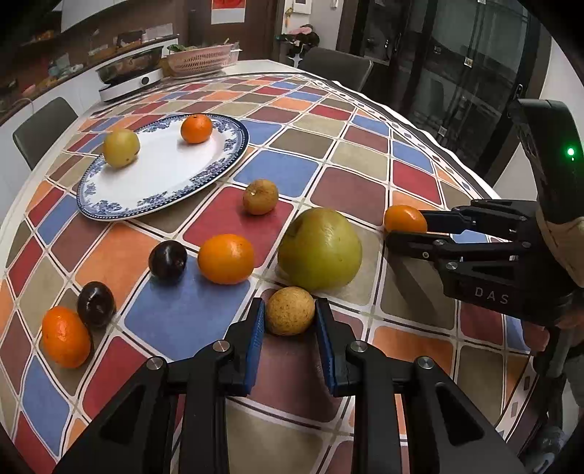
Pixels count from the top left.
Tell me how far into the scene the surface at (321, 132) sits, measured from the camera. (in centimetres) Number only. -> 28.0
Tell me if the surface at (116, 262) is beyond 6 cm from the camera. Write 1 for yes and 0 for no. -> 1
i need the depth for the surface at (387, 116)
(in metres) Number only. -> 0.387
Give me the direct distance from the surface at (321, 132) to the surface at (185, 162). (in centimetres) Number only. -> 18.4
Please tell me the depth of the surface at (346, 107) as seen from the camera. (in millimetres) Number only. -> 378
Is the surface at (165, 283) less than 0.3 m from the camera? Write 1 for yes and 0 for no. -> 1
